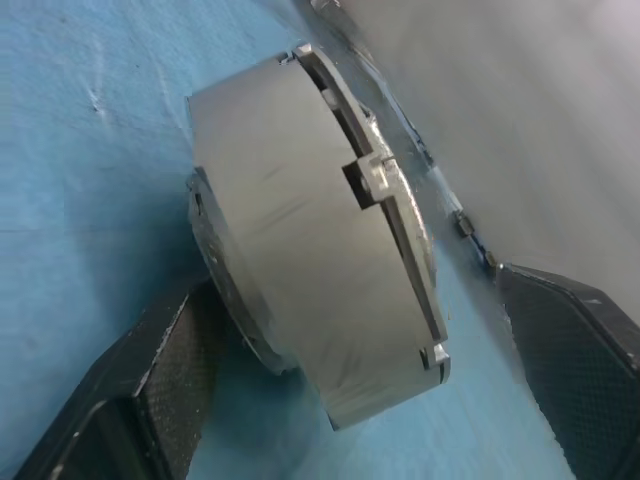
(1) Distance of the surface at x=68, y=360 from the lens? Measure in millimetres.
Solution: approximately 73 mm
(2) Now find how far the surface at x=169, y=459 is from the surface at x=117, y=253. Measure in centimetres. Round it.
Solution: approximately 5 cm
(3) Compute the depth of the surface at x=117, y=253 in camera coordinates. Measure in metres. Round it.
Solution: approximately 0.10 m
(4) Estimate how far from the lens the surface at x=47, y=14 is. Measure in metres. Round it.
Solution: approximately 0.12 m
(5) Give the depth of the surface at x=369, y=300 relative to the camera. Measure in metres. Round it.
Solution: approximately 0.08 m
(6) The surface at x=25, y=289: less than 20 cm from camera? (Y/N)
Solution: Y
